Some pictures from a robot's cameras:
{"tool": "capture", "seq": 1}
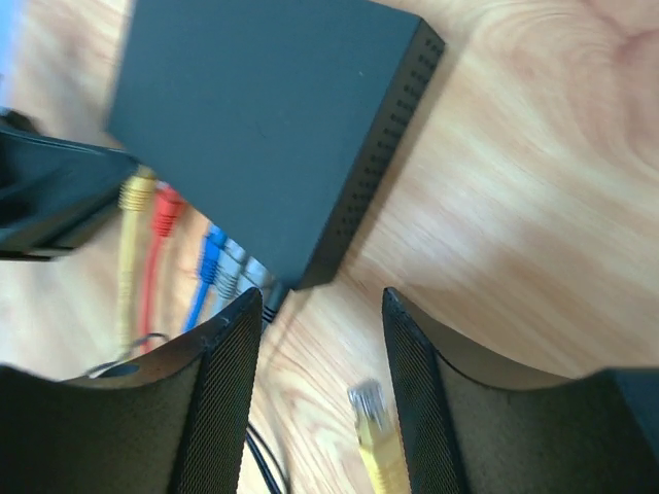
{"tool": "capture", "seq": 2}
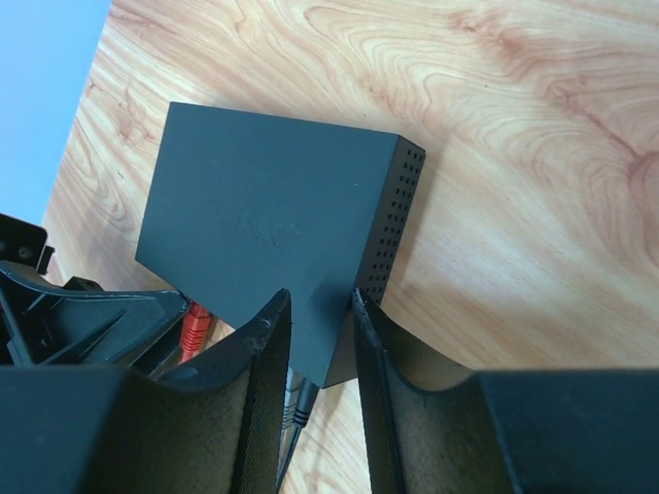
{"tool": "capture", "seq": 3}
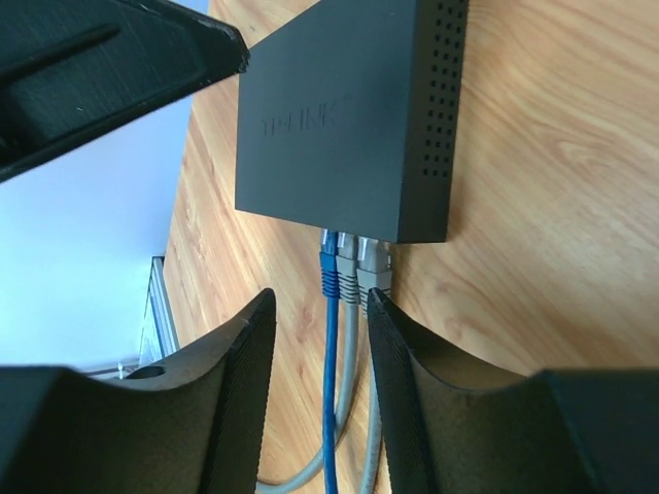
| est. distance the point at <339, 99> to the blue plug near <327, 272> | 0.078 meters |
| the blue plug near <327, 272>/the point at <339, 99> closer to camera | the point at <339, 99> |
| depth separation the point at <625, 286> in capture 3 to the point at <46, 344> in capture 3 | 0.582 meters |
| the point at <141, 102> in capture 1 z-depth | 0.197 meters |
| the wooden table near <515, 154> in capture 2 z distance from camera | 0.138 meters |
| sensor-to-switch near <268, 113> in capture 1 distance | 0.147 meters |
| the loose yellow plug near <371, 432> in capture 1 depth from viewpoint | 0.158 meters |
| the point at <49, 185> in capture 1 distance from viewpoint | 0.213 meters |
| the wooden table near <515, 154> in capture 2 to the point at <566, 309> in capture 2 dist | 0.054 meters |
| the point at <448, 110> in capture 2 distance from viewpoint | 0.154 meters |
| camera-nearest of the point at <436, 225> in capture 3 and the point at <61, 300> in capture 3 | the point at <436, 225> in capture 3 |
